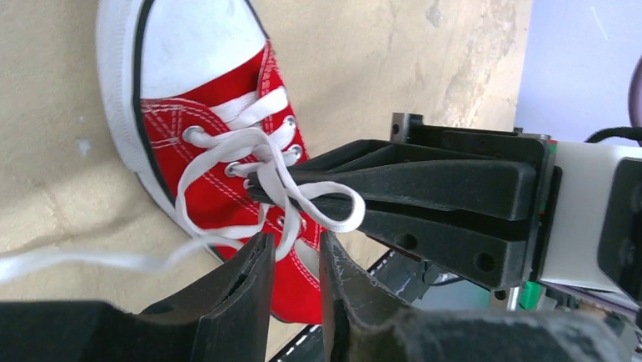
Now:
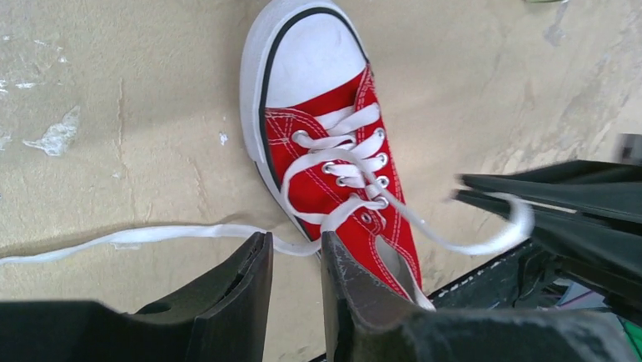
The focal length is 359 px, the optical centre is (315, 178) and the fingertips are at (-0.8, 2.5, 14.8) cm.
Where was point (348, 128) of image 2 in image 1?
[253, 118]
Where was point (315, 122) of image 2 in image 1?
[211, 114]
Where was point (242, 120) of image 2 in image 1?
[109, 119]
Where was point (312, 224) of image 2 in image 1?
[221, 240]
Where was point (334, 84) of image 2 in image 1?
[230, 65]
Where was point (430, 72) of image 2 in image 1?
[329, 53]
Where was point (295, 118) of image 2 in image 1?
[184, 111]
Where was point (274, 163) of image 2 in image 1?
[162, 170]
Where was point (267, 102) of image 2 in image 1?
[143, 91]
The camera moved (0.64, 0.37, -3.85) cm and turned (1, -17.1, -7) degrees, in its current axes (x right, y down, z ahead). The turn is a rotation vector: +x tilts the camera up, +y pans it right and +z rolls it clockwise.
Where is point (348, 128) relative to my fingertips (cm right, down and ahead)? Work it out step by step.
In image 1: (253, 118)
Lens distortion: small
With the camera's turn undone = (253, 118) rotated by (-1, 17.1, 7) degrees = (368, 124)
Parallax in x = 368 − 348 = 20 px
Pixels from centre = 368 − 315 = 53 px
Depth = (focal length × move right − pixels from centre × move ahead) ÷ parallax = (359 × 0.64 − 53 × (-3.85)) ÷ 20 = (229.76 − (-204.05)) ÷ 20 = 433.81 ÷ 20 = 21.7 cm
Right of the camera = (x − centre x) × depth ÷ focal length = (348 − 315) × 21.7 ÷ 359 = 2.0 cm
Down from the camera = (y − centre y) × depth ÷ focal length = (128 − 178) × 21.7 ÷ 359 = -3.0 cm
Offset = (right, down, depth) − fingertips = (2.0, -3.0, 21.7) − (-0.8, 2.5, 14.8) = (2.8, -5.5, 6.9) cm
Would closing now pinch that exact spot? no
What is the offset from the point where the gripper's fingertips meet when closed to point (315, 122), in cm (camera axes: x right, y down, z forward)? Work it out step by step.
In image 1: (211, 114)
Lens distortion: small
With the camera's turn undone = (211, 114) rotated by (-1, 17.1, 7) degrees = (329, 117)
Parallax in x = 329 − 315 = 14 px
Pixels from centre = 329 − 315 = 14 px
Depth = (focal length × move right − pixels from centre × move ahead) ÷ parallax = (359 × 0.64 − 14 × (-3.85)) ÷ 14 = (229.76 − (-53.9)) ÷ 14 = 283.66 ÷ 14 = 20.3 cm
Right of the camera = (x − centre x) × depth ÷ focal length = (315 − 315) × 20.3 ÷ 359 = 0.0 cm
Down from the camera = (y − centre y) × depth ÷ focal length = (122 − 178) × 20.3 ÷ 359 = -3.2 cm
Offset = (right, down, depth) − fingertips = (0.0, -3.2, 20.3) − (-0.8, 2.5, 14.8) = (0.8, -5.7, 5.5) cm
Would closing now pinch that exact spot? no
